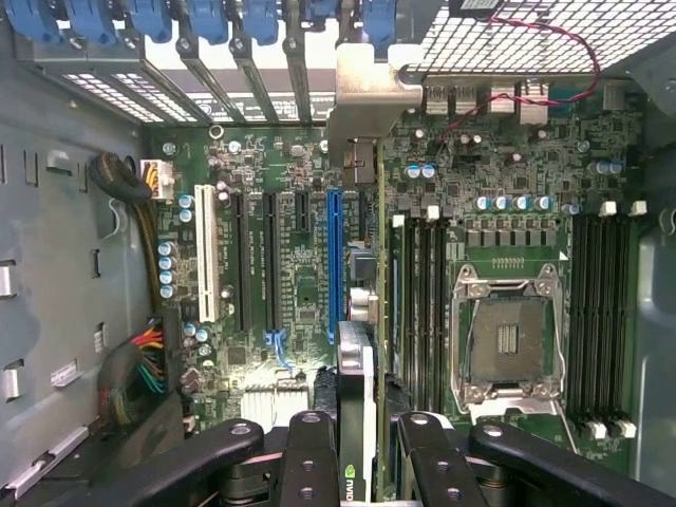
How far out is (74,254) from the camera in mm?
195

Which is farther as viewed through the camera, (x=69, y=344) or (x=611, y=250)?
(x=611, y=250)

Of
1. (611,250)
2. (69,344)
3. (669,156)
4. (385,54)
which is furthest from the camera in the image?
(611,250)

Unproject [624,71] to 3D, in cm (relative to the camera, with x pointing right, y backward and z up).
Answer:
(15.9, -22.8, 10.4)

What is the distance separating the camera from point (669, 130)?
0.25 m

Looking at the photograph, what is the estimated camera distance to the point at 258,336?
276mm

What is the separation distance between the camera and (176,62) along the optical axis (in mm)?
166

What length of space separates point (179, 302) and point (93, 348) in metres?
0.07

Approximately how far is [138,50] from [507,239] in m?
0.23

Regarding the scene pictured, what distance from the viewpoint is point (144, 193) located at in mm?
221

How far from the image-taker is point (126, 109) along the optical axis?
222 millimetres

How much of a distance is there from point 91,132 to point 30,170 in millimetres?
51

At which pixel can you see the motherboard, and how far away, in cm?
[276, 211], 26.6 cm

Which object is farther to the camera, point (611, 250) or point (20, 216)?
point (611, 250)

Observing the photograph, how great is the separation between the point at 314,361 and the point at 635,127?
0.872ft

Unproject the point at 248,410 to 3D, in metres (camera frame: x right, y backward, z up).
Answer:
(-0.059, -0.276, -0.101)

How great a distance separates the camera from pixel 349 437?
127mm

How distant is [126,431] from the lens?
20.0 centimetres

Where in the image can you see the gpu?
[357, 380]
